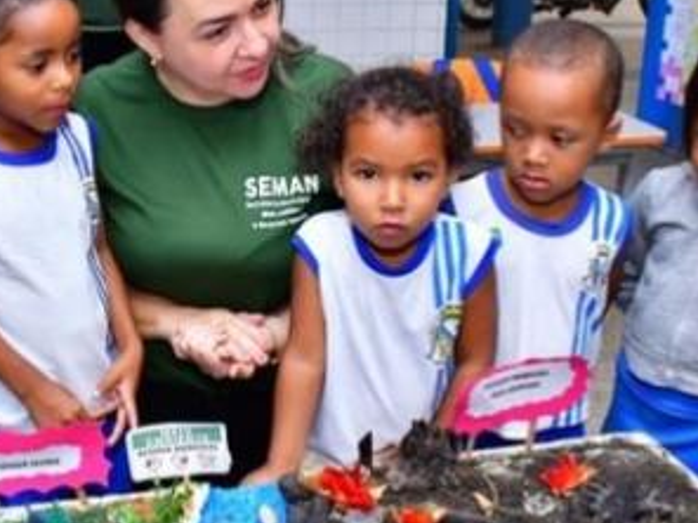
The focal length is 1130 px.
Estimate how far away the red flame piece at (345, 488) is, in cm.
153.4
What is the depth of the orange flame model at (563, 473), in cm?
156.1
